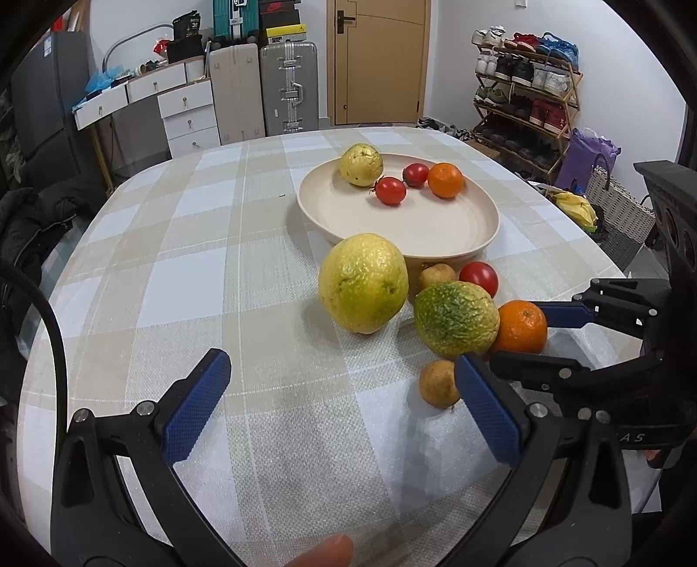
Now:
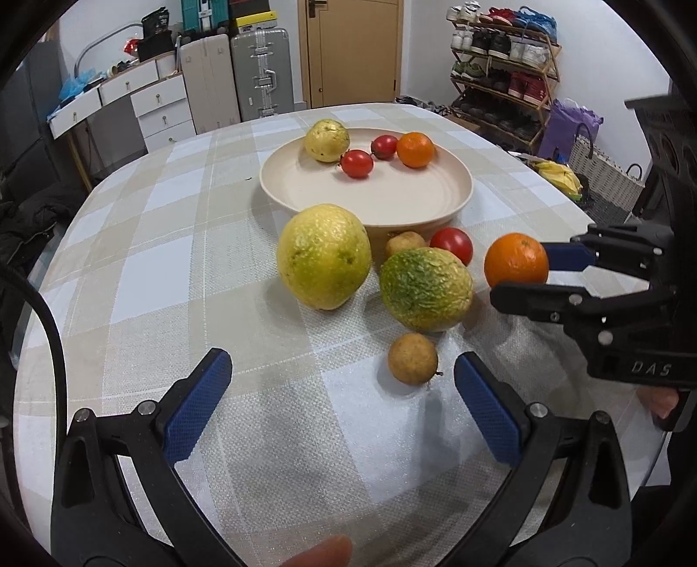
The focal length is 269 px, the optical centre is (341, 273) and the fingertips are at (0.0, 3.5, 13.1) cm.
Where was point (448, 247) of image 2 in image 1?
[476, 281]
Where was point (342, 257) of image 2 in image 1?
[385, 286]
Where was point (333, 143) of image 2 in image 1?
[368, 168]
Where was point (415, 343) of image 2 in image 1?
[446, 369]
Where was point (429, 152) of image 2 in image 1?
[459, 184]
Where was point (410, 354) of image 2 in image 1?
[441, 380]
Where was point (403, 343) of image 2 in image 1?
[434, 369]
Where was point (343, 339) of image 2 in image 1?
[377, 362]
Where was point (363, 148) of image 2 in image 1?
[395, 175]
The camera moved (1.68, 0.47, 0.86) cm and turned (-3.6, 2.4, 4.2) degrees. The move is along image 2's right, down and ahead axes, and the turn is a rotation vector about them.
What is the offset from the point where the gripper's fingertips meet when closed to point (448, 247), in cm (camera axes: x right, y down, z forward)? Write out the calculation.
In image 1: (476, 281)
Lens distortion: too large to triangulate
Depth by eye ≈ 16.0 cm
Right of the camera ≈ 6.8 cm
Down from the camera ≈ -1.6 cm
Offset = (right, down, depth) - fingertips = (6.8, -1.6, 16.0) - (0.0, 3.5, 13.1) = (6.8, -5.1, 2.9) cm
If I closed now, would that point be between the fingertips? no
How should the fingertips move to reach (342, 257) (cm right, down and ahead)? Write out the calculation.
In image 1: (385, 286)
Lens distortion: small
Without the rotation = (385, 286) rotated by (3.6, -2.4, -4.2) degrees = (374, 266)
Disparity in x = 374 - 342 = 32 px
Pixels from centre = 374 - 341 = 33 px
Depth = (focal length · move right - pixels from centre · move ahead) / disparity = (269 · 1.68 - 33 · 0.86) / 32 = (451.92 - 28.38) / 32 = 423.54 / 32 = 13.2 cm
Right of the camera = (x - centre x) · depth / focal length = (342 - 341) · 13.2 / 269 = 0.0 cm
Down from the camera = (y - centre y) · depth / focal length = (257 - 273) · 13.2 / 269 = -0.8 cm
Offset = (right, down, depth) - fingertips = (0.0, -0.8, 13.2) - (0.0, 3.5, 13.1) = (0.0, -4.3, 0.1) cm
If I closed now, would that point be between the fingertips? no
